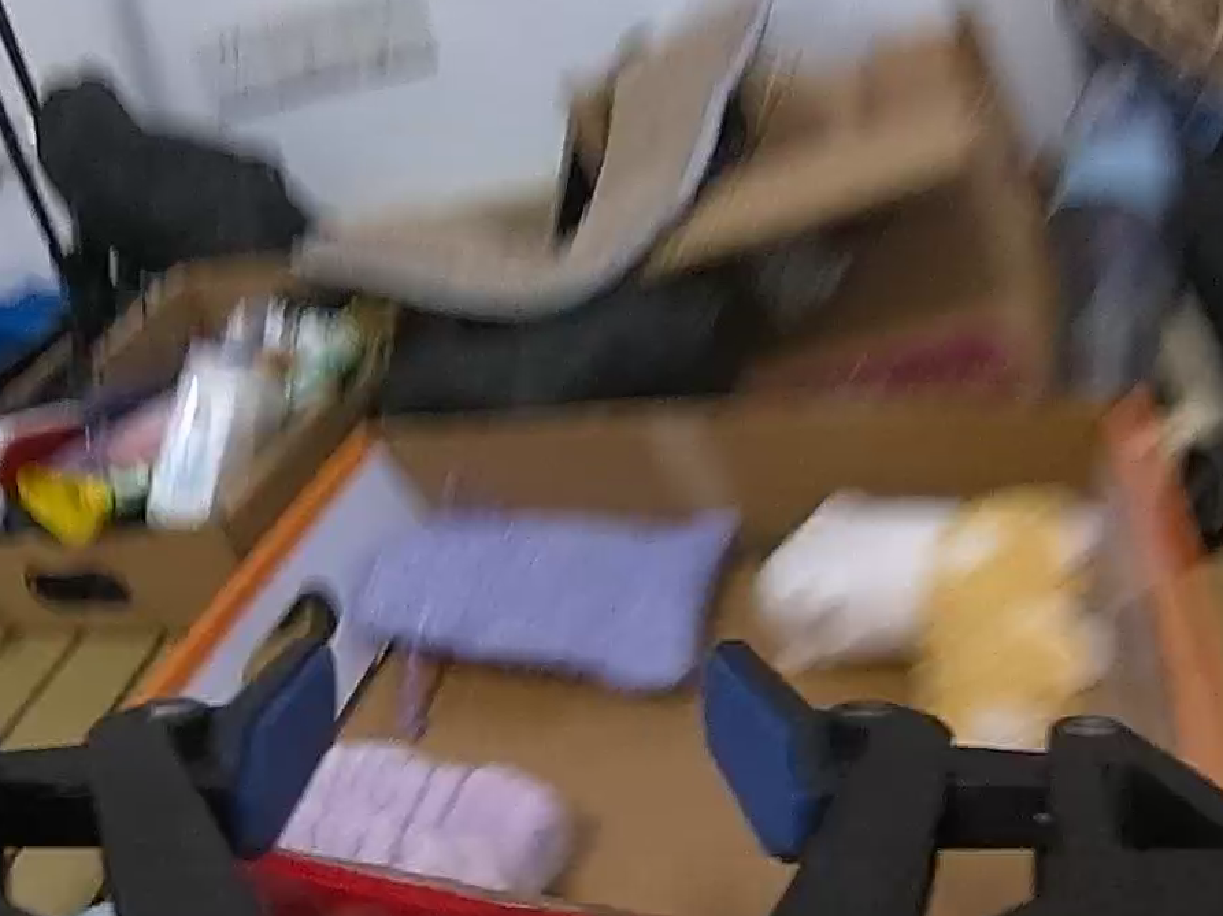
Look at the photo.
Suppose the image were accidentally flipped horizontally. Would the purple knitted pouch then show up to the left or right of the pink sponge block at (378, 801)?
left

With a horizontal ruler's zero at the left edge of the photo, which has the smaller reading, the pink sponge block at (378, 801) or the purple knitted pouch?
the pink sponge block

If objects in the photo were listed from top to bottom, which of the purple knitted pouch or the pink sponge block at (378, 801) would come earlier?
the purple knitted pouch

